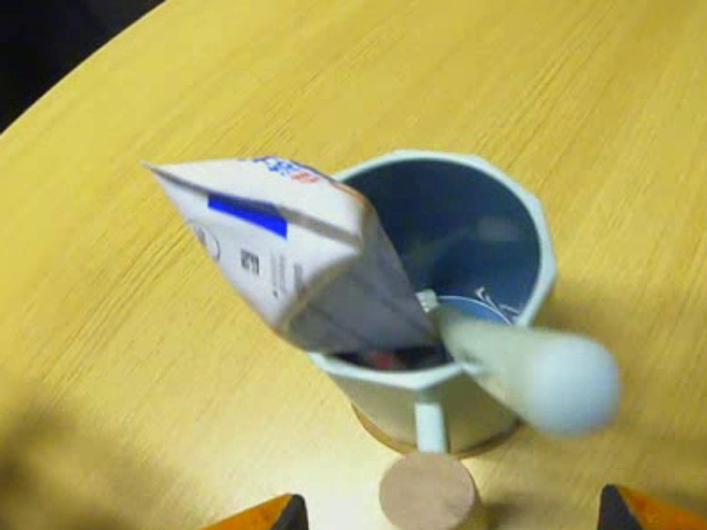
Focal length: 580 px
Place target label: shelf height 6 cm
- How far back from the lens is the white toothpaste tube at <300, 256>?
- 91 millimetres
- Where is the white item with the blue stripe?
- It is in the mug, sticking out of the top.
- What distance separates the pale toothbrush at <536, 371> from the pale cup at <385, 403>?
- 83 millimetres
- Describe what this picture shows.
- A pale mug holding a white packet or tube and a pale rod-like item stands on a yellowish wooden surface, with orange gripper tips at the bottom edge.
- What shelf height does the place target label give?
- 6 cm
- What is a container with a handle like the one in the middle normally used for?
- It is normally used for holding drinks.
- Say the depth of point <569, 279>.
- 235 millimetres
